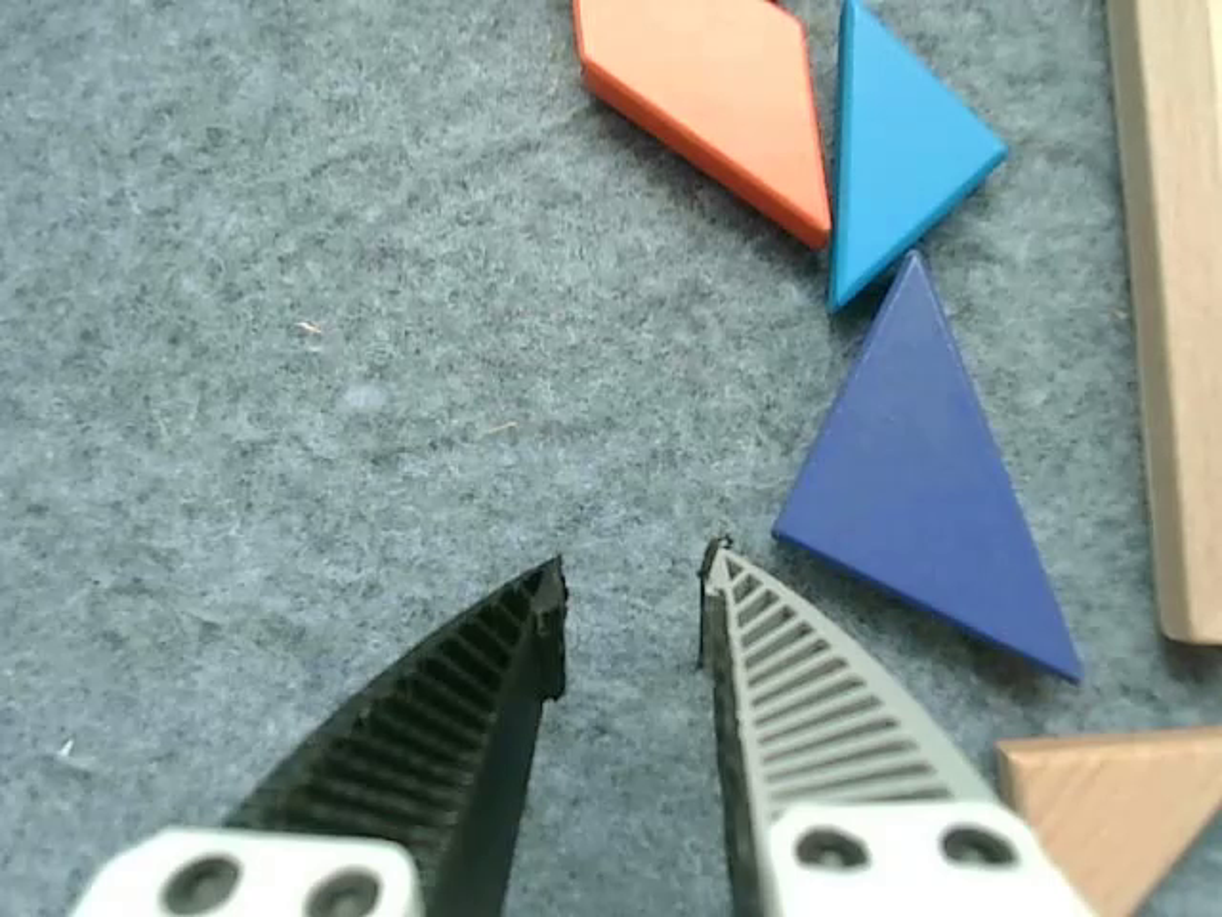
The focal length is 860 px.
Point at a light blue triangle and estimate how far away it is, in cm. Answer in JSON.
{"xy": [913, 151], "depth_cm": 12.9}
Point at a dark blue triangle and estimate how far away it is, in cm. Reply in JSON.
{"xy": [902, 497], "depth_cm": 12.4}
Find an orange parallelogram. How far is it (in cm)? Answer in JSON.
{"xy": [711, 75], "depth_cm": 13.4}
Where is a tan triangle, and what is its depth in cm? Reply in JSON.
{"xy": [1114, 803], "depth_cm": 11.7}
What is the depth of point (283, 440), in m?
0.15
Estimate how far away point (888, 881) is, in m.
0.07
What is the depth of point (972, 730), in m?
0.13
